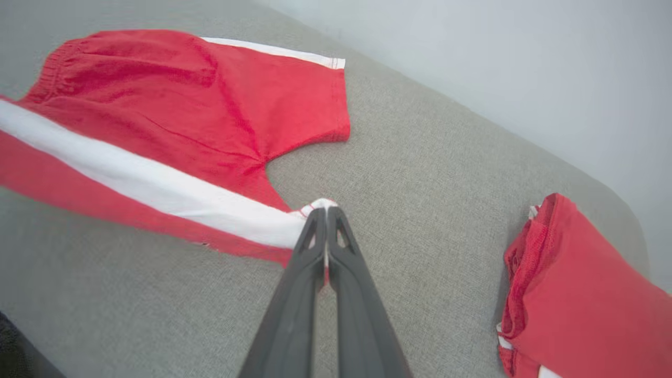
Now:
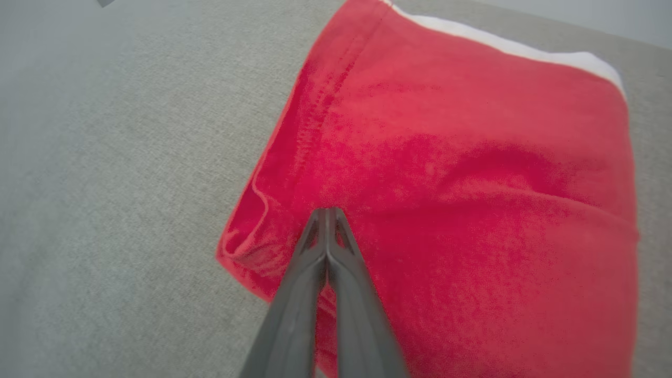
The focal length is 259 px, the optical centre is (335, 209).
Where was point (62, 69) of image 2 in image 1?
out of view
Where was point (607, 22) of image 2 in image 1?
[368, 71]
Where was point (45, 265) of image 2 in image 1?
out of view
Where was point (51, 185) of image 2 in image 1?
out of view
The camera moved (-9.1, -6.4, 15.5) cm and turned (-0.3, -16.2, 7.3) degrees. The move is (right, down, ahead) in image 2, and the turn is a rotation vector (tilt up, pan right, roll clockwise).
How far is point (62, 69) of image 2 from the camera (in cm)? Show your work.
In image 1: out of view, so can't triangulate
Estimated depth ≈ 28.8 cm
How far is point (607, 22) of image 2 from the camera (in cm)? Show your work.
In image 1: (368, 71)
Lens distortion: too large to triangulate
Estimated depth ≈ 18.5 cm
